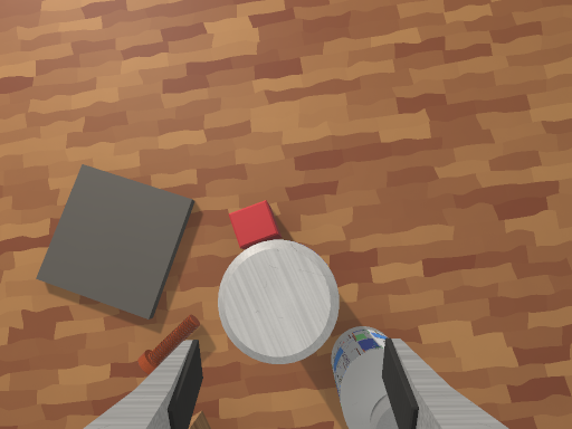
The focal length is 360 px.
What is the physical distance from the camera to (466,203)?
284mm

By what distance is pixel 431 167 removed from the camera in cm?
29.0

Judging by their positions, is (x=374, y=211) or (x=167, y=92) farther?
(x=167, y=92)

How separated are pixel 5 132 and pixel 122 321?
0.200m

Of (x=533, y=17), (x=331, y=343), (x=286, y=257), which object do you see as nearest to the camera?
(x=286, y=257)

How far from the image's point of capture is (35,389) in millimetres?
284

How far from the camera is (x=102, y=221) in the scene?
0.956ft

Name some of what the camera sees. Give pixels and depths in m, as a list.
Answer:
- bolt [168, 345]: 0.268 m
- can [278, 302]: 0.151 m
- bottle [362, 379]: 0.182 m
- block [255, 225]: 0.252 m
- tile [116, 241]: 0.288 m

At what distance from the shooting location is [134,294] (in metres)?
0.282

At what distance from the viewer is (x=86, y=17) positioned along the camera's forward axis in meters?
0.328

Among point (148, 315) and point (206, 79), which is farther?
point (206, 79)

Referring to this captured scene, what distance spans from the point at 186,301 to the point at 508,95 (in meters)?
0.313

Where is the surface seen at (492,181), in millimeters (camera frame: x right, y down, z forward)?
(165, -26, 285)

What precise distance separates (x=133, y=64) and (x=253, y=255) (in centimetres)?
25.4

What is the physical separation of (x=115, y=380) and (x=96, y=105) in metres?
0.232

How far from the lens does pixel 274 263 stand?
15.4cm

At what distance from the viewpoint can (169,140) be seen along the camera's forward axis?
0.306 m

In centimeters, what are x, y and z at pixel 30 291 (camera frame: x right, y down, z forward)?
(-21.1, 6.3, 29.6)
